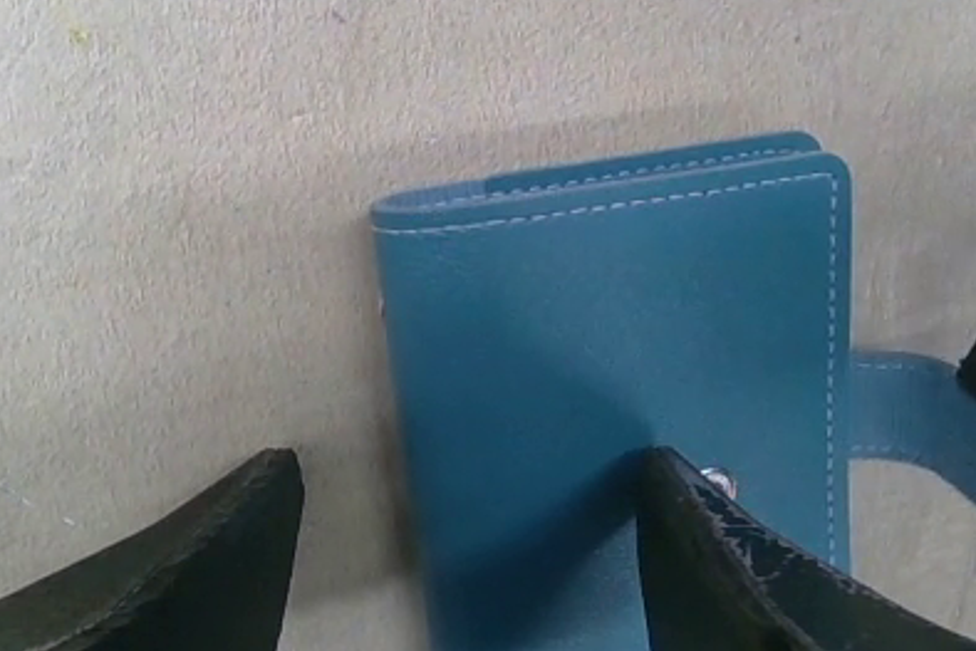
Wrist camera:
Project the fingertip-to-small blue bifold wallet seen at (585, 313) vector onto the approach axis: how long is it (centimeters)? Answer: 1
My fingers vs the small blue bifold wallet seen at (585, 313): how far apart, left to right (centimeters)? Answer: 2 to the right
